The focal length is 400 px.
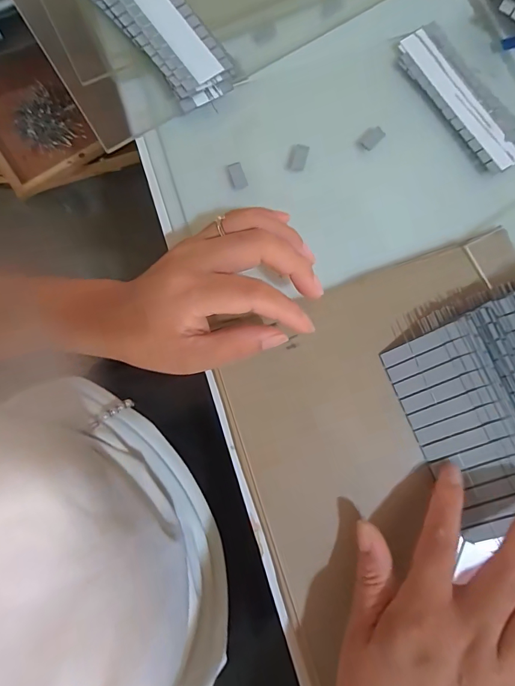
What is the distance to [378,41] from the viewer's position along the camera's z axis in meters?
0.286

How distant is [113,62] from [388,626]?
39.7 centimetres

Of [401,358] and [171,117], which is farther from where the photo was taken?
[171,117]

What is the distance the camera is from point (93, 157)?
92.8 centimetres

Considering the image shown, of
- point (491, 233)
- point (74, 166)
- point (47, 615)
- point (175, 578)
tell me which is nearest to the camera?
point (47, 615)

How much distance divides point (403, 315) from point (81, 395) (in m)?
0.302

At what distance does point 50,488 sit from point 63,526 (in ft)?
0.073

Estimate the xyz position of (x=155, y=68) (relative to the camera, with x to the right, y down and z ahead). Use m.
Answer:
(-0.071, -0.197, 0.278)

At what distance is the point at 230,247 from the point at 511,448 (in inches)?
7.97

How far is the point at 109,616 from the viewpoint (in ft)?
0.809

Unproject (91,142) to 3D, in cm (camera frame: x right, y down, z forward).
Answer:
(-38.5, -47.5, 94.1)

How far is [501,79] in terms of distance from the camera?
0.908 feet

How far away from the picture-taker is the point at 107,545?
26.7 cm

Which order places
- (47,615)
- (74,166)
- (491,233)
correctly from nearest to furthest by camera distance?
(47,615), (491,233), (74,166)

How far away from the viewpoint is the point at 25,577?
0.699ft

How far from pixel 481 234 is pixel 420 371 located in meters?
0.110

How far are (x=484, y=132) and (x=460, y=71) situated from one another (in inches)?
2.17

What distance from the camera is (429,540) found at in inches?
8.59

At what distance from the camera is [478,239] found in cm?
26.1

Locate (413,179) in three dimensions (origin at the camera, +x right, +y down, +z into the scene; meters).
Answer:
(0.115, -0.121, 0.276)

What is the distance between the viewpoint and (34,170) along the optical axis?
0.962 meters

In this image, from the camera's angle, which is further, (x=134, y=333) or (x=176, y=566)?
(x=176, y=566)

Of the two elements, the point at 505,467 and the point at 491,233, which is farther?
the point at 491,233
